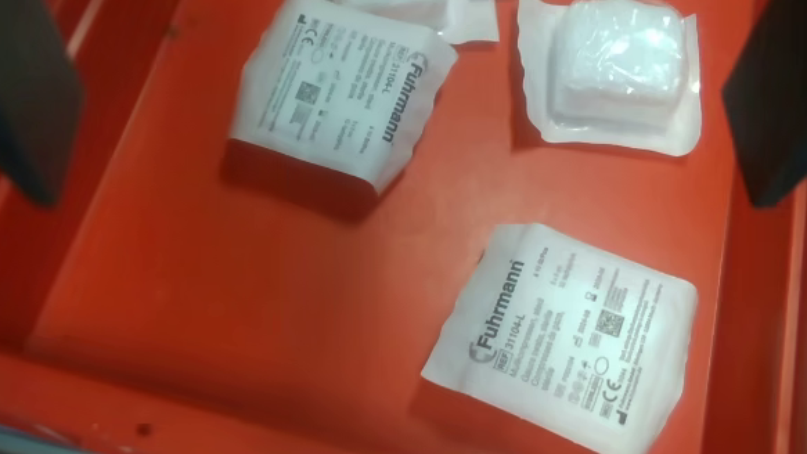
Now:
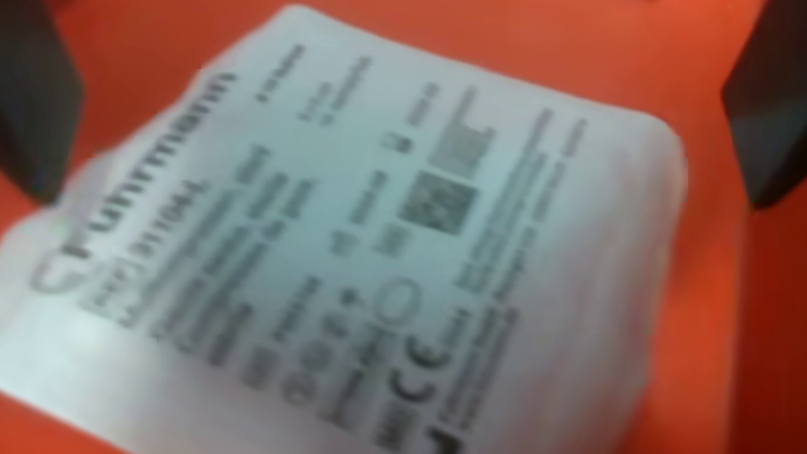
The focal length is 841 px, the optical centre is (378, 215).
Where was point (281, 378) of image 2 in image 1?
[567, 394]
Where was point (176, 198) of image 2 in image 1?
[515, 323]
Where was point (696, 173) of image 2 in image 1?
[699, 269]
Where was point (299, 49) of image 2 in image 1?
[546, 249]
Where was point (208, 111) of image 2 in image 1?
[516, 281]
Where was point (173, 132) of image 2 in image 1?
[505, 291]
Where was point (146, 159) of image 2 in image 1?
[497, 304]
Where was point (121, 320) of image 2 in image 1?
[510, 374]
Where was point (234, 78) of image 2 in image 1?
[523, 264]
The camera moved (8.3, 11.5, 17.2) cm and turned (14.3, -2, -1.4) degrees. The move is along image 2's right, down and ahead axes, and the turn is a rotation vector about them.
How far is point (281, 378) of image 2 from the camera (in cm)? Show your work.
Same point in image 1: (567, 394)
Lens distortion: small
With the camera's turn undone = (567, 394) rotated by (-14.3, 2, 1.4) degrees = (610, 639)
Disparity in x = 610 - 281 = 329 px
Pixels from centre = 610 - 378 = 232 px
Depth = (focal length * move right - pixels from centre * move ahead) / disparity = (841 * 8.3 - 232 * 17.2) / 329 = (6980.3 - 3990.4) / 329 = 2989.9 / 329 = 9.1 cm
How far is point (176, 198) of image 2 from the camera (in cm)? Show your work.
Same point in image 1: (515, 323)
Lens distortion: small
With the camera's turn undone = (515, 323) rotated by (-14.3, 2, 1.4) degrees = (550, 554)
Disparity in x = 550 - 176 = 374 px
Pixels from centre = 550 - 378 = 172 px
Depth = (focal length * move right - pixels from centre * move ahead) / disparity = (841 * 8.3 - 172 * 17.2) / 374 = (6980.3 - 2958.4) / 374 = 4021.9 / 374 = 10.8 cm
